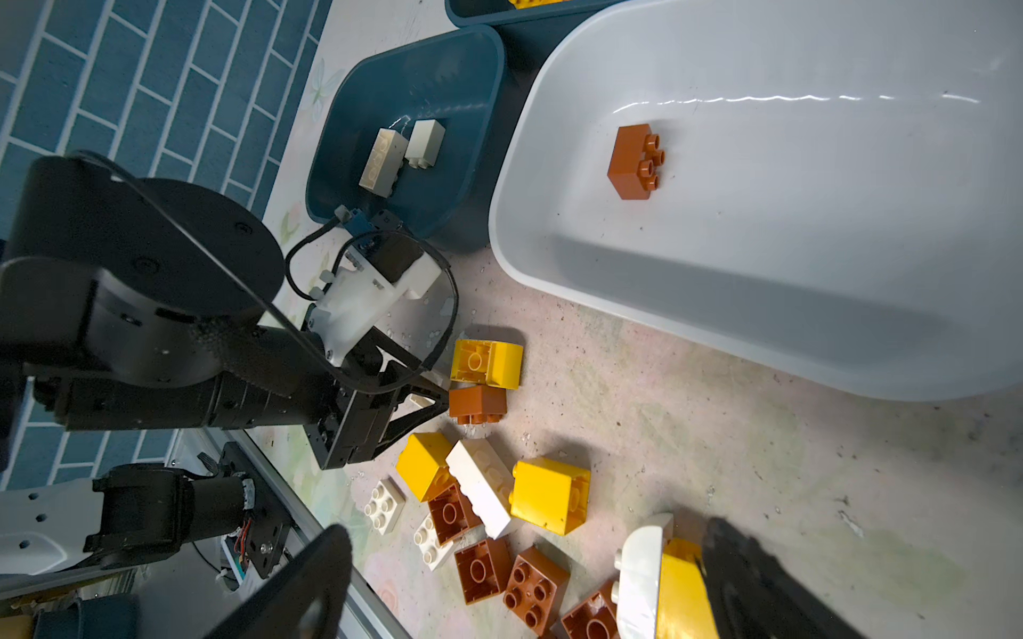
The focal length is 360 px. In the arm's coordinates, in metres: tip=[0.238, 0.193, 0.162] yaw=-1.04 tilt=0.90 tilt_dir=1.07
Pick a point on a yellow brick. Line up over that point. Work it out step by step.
Yellow brick: at (549, 498)
Spot straight below the gripper: (651, 483)
Gap right in the picture ≈ -0.053 m
Gap up in the picture ≈ -0.007 m
Picture right, in the arm's axes = (cos(yaw), sin(yaw)) = (cos(-1.04), sin(-1.04)) = (0.506, -0.862)
Picture up, in the arm's axes = (-sin(yaw), cos(yaw)) = (0.862, 0.506)
Move = gap right · picture right + gap up · picture up = -0.053 · (0.506, -0.862) + (-0.007) · (0.862, 0.506) = (-0.033, 0.042) m
Goal = tip + move = (0.238, 0.193) + (-0.033, 0.042) = (0.205, 0.235) m
Length of the move = √((-0.033)² + 0.042²) = 0.053 m
Already lined up (within 0.02 m)? 0.053 ≥ 0.02, so no
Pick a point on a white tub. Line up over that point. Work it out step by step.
White tub: at (822, 245)
Spot straight below the gripper: (651, 483)
Gap right in the picture ≈ 0.101 m
Gap up in the picture ≈ 0.116 m
Picture right, in the arm's axes = (cos(yaw), sin(yaw)) = (cos(-1.04), sin(-1.04)) = (0.506, -0.862)
Picture up, in the arm's axes = (-sin(yaw), cos(yaw)) = (0.862, 0.506)
Move = gap right · picture right + gap up · picture up = 0.101 · (0.506, -0.862) + 0.116 · (0.862, 0.506) = (0.151, -0.028) m
Goal = tip + move = (0.238, 0.193) + (0.151, -0.028) = (0.389, 0.165) m
Length of the move = √(0.151² + (-0.028)²) = 0.154 m
Already lined up (within 0.02 m)? 0.154 ≥ 0.02, so no
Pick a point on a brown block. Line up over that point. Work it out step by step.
Brown block: at (637, 156)
Spot straight below the gripper: (651, 483)
Gap right in the picture ≈ 0.019 m, after correcting for the viewing angle (in raw pixels, the point is left of the landing spot)
Gap up in the picture ≈ 0.181 m
Picture right, in the arm's axes = (cos(yaw), sin(yaw)) = (cos(-1.04), sin(-1.04)) = (0.506, -0.862)
Picture up, in the arm's axes = (-sin(yaw), cos(yaw)) = (0.862, 0.506)
Move = gap right · picture right + gap up · picture up = 0.019 · (0.506, -0.862) + 0.181 · (0.862, 0.506) = (0.166, 0.075) m
Goal = tip + move = (0.238, 0.193) + (0.166, 0.075) = (0.404, 0.268) m
Length of the move = √(0.166² + 0.075²) = 0.182 m
Already lined up (within 0.02 m)? 0.182 ≥ 0.02, so no
